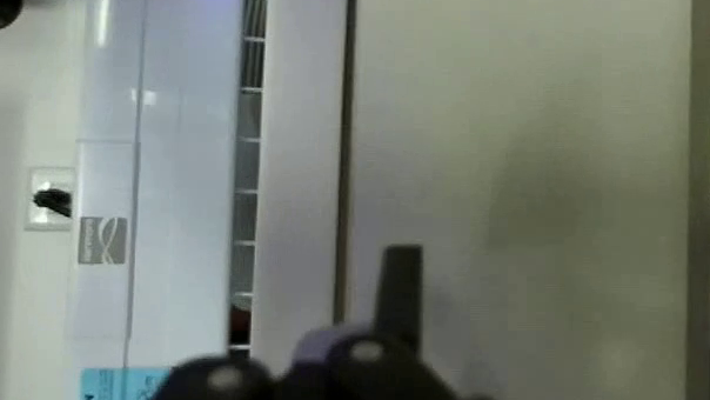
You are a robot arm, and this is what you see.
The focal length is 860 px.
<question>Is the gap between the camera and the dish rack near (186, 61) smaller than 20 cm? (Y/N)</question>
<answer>N</answer>
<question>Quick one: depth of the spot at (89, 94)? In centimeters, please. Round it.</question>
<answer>58 cm</answer>
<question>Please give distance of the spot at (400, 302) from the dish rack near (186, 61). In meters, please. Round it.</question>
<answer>0.48 m</answer>
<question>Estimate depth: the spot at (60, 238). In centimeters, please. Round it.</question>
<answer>100 cm</answer>
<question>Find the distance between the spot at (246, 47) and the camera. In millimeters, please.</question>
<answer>601 mm</answer>
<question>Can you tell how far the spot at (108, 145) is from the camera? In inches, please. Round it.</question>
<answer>23 in</answer>
